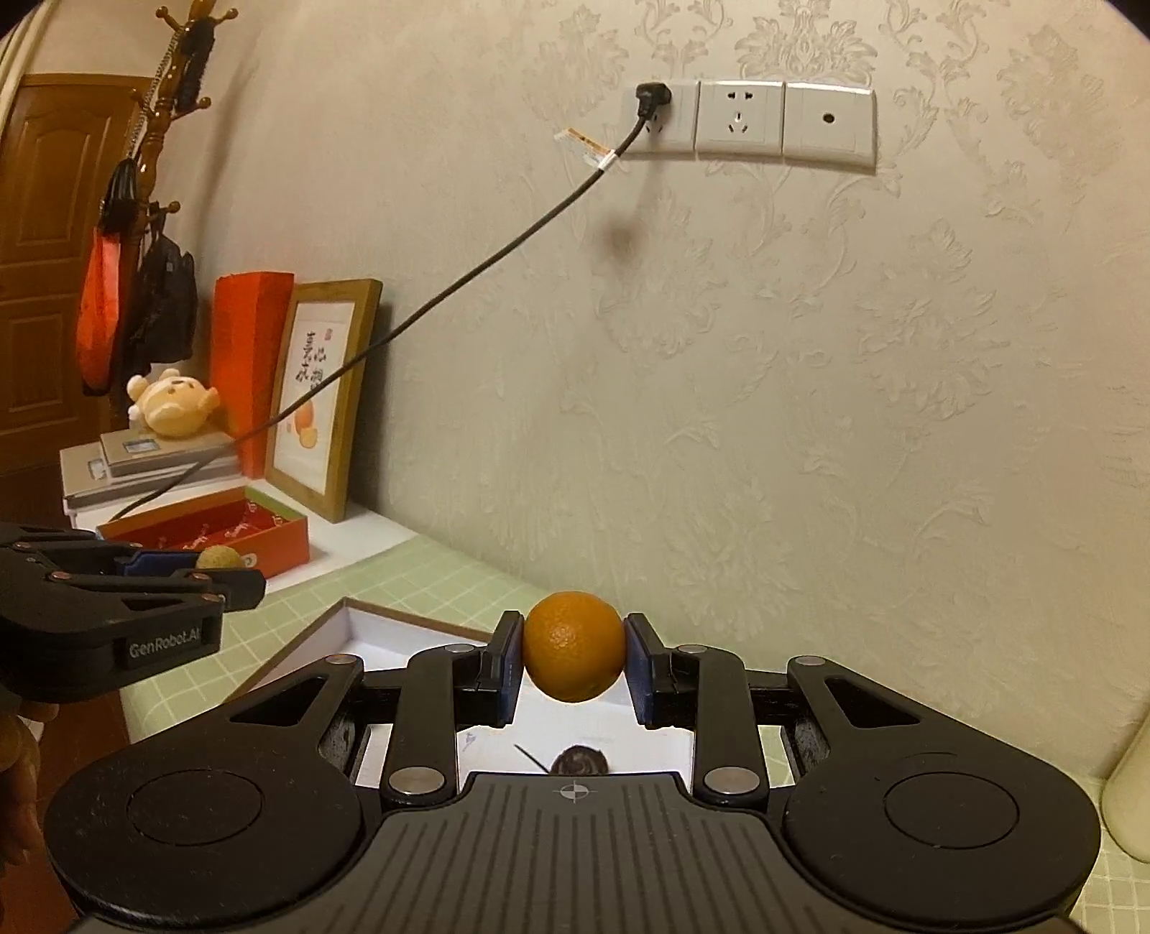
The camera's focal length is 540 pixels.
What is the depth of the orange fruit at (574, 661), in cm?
14.1
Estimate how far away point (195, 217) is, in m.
1.158
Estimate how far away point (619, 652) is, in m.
0.131
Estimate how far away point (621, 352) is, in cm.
53.7
